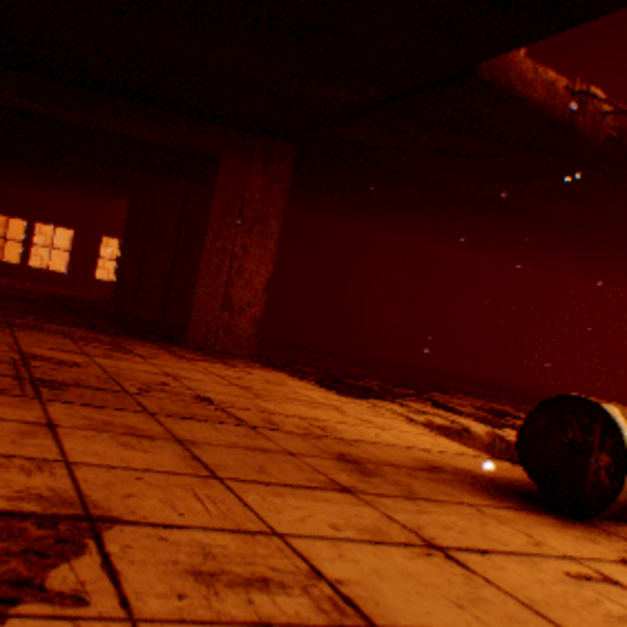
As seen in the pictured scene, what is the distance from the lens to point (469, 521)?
9.11 ft

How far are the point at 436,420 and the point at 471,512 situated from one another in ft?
12.5

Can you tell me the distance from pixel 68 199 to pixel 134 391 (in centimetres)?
1758

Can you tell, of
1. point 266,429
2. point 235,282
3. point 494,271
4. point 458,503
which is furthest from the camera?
point 494,271

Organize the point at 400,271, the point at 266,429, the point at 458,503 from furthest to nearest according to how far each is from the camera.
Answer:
the point at 400,271
the point at 266,429
the point at 458,503

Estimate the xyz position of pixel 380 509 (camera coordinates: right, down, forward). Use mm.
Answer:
(228, 722, 2639)

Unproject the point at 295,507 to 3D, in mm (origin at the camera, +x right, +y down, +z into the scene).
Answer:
(-73, 661, 2406)

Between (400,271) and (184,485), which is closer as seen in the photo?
(184,485)

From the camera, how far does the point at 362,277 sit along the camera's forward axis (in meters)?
15.3

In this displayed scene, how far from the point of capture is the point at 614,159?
766 centimetres

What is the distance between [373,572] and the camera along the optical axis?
76.4 inches

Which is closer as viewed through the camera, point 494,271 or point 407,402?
point 407,402

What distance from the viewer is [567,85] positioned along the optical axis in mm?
6391

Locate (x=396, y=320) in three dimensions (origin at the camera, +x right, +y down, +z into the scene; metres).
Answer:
(1.65, 0.18, 15.73)

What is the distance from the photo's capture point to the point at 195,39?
18.9ft

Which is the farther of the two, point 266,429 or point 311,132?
point 311,132

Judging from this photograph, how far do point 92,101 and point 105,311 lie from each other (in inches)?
240

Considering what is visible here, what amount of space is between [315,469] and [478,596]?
4.02 feet

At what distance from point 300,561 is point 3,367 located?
284 centimetres

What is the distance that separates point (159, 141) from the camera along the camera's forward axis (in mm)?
8378

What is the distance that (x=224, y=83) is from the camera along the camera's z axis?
6.84 m

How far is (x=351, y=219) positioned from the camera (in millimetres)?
14455

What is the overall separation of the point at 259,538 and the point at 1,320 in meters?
5.95
